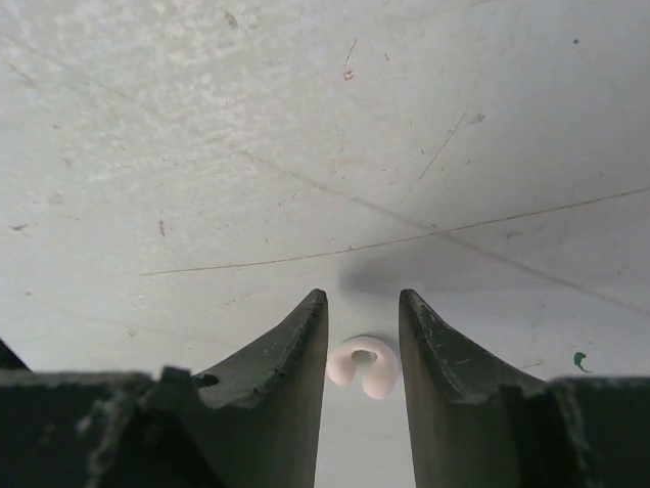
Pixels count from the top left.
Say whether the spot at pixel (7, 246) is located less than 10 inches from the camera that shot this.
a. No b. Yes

b.

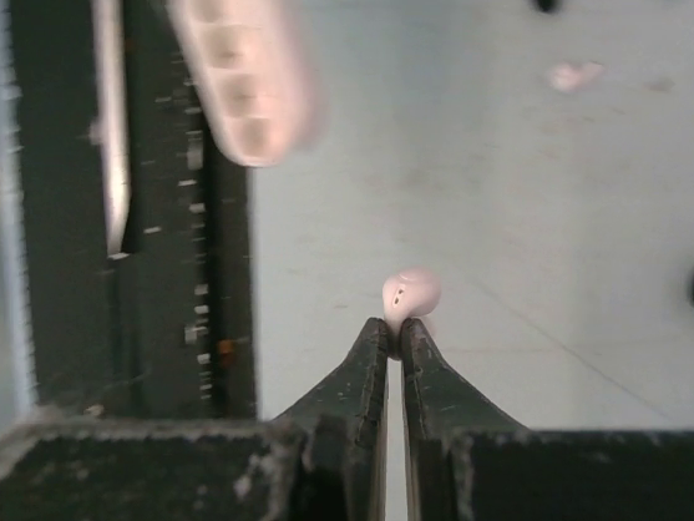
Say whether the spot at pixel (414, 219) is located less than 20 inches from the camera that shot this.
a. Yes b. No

a.

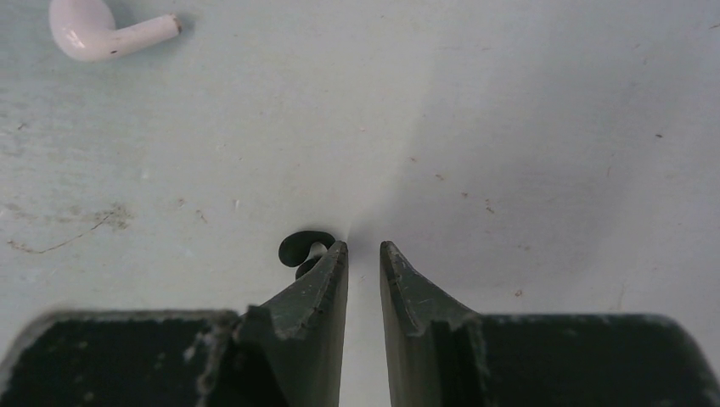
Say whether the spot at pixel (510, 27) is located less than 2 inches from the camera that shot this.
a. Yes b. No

b.

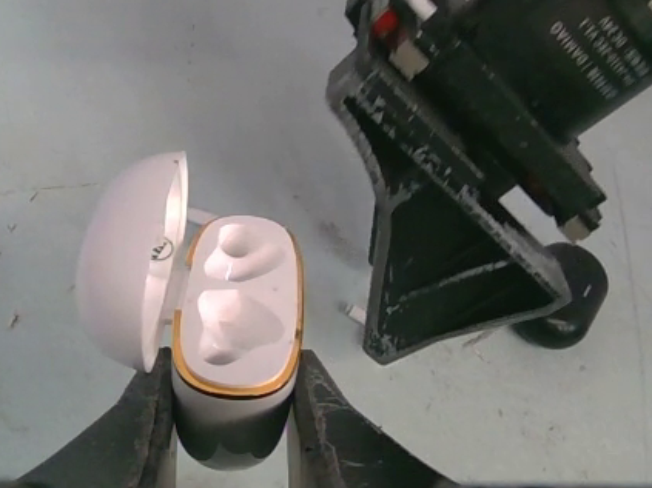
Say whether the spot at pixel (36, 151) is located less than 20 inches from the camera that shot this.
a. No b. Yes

b.

